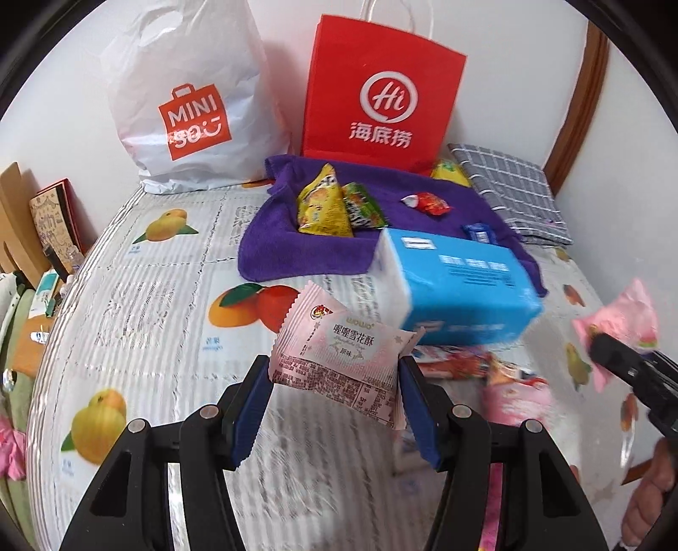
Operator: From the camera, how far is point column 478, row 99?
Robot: 0.375m or so.
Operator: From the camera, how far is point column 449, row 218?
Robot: 0.365m or so.
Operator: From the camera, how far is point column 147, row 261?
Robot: 0.225m or so.
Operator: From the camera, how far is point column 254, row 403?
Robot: 0.086m or so.
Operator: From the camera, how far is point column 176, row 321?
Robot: 0.188m or so.
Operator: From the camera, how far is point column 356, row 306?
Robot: 0.230m or so.
